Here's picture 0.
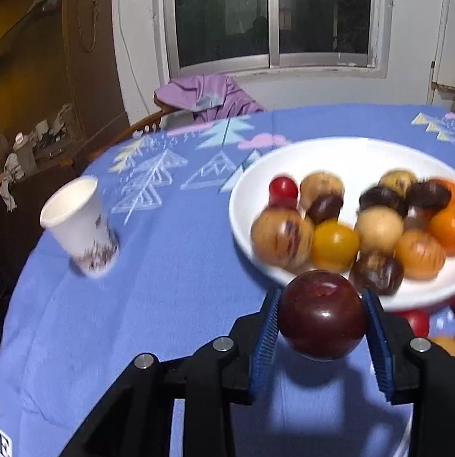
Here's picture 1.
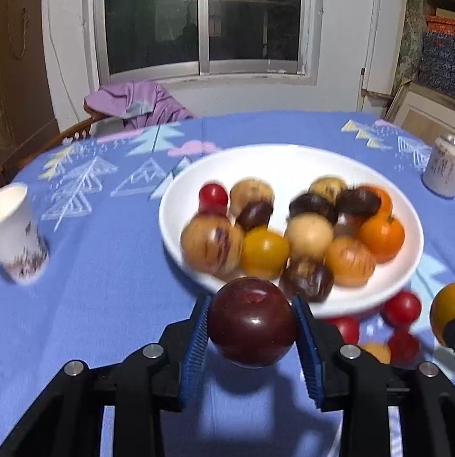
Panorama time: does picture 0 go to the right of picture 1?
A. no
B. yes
A
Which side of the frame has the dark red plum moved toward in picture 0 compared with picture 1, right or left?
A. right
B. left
A
